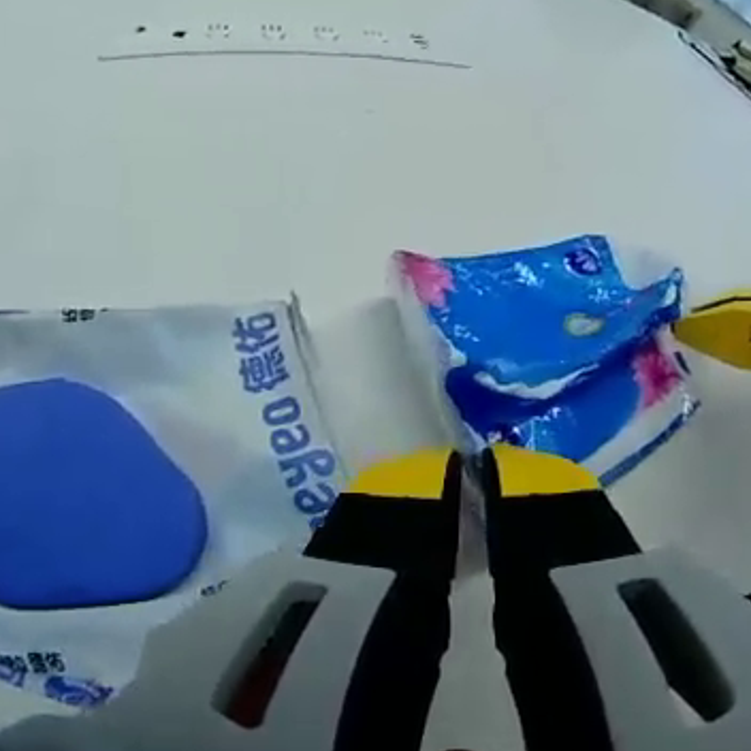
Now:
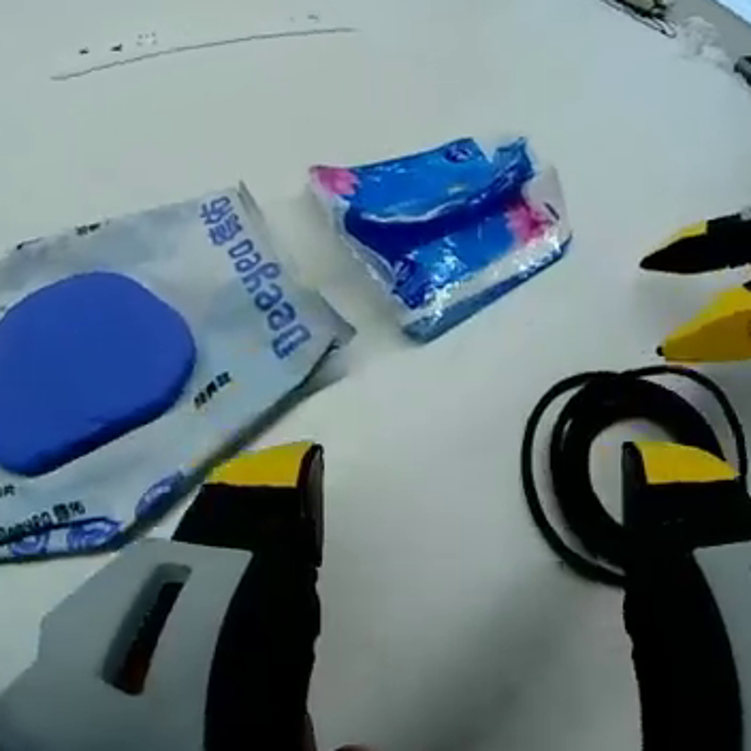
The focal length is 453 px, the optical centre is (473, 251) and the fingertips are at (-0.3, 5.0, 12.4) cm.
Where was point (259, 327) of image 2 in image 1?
[298, 531]
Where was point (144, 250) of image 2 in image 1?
[152, 367]
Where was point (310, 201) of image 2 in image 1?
[389, 315]
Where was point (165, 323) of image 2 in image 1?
[170, 488]
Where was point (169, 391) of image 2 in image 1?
[173, 575]
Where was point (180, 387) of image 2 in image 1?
[186, 572]
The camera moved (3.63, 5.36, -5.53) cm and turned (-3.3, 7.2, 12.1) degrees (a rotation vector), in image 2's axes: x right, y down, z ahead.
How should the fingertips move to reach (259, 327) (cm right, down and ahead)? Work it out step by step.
Match in image 1: (298, 531)
Lens distortion: too large to triangulate
Estimated depth ≈ 15.8 cm
Right of the camera ≈ -8.2 cm
Down from the camera ≈ 2.9 cm
Offset = (right, down, depth) - fingertips = (-8.2, 2.9, 15.8) - (-0.3, 5.0, 12.4) = (-7.9, -2.1, 3.4) cm
Between the fingers? no
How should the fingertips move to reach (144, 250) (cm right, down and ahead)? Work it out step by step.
Match in image 1: (152, 367)
Lens distortion: too large to triangulate
Estimated depth ≈ 15.9 cm
Right of the camera ≈ -14.4 cm
Down from the camera ≈ 0.0 cm
Offset = (right, down, depth) - fingertips = (-14.4, 0.0, 15.9) - (-0.3, 5.0, 12.4) = (-14.1, -5.0, 3.5) cm
Between the fingers? no
